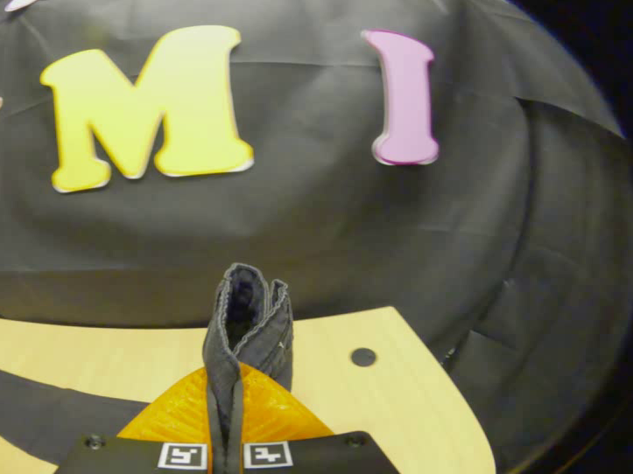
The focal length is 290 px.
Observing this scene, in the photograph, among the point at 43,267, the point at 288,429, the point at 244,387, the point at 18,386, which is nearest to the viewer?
the point at 288,429

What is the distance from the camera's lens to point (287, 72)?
0.40 m

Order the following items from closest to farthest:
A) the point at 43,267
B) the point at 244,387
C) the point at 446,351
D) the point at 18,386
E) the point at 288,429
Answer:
1. the point at 288,429
2. the point at 244,387
3. the point at 18,386
4. the point at 43,267
5. the point at 446,351

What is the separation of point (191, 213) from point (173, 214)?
0.100ft

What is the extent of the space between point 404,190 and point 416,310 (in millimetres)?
364

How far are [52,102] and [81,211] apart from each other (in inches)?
10.15

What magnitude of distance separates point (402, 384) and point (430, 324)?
1.155 ft

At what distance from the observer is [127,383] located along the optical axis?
1.115ft

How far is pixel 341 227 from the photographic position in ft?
1.78

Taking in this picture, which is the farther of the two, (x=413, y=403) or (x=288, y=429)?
(x=413, y=403)

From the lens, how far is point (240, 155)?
0.43 m

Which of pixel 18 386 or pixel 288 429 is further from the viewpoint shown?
pixel 18 386

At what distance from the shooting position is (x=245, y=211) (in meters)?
0.46

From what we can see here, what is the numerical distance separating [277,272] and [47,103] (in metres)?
0.60

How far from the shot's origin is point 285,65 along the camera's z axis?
0.40m

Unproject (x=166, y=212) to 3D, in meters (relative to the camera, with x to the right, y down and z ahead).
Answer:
(-0.246, -0.051, 0.418)

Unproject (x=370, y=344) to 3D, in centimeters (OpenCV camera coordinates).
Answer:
(12.7, 24.4, 54.2)

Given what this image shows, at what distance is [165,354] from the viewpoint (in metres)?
0.43

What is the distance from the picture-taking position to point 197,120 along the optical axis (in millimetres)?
386

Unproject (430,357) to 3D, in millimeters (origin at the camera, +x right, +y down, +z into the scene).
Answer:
(257, 264, 502)

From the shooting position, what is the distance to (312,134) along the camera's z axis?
0.45m

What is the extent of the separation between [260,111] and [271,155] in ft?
0.28
